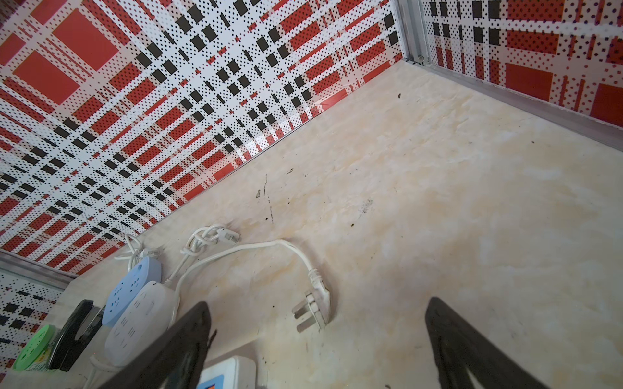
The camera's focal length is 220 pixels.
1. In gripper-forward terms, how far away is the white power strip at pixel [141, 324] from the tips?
Around 13.4 cm forward.
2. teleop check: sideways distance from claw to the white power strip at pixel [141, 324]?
24.3 cm left, approximately.
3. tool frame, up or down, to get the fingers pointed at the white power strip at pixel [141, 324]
Move down.
